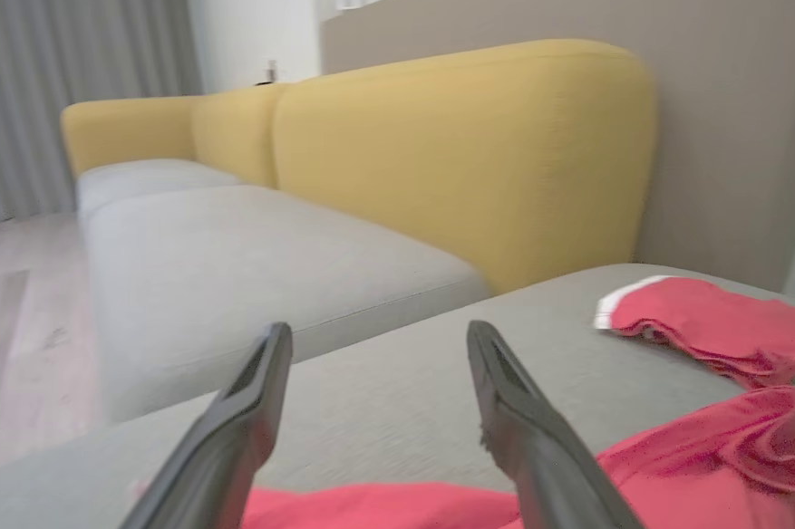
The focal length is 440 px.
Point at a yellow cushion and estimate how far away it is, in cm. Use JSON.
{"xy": [476, 147], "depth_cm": 74.0}
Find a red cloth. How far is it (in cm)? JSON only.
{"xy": [759, 340], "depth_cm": 33.6}
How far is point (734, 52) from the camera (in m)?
0.67
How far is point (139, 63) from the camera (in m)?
2.96
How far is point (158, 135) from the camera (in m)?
2.38
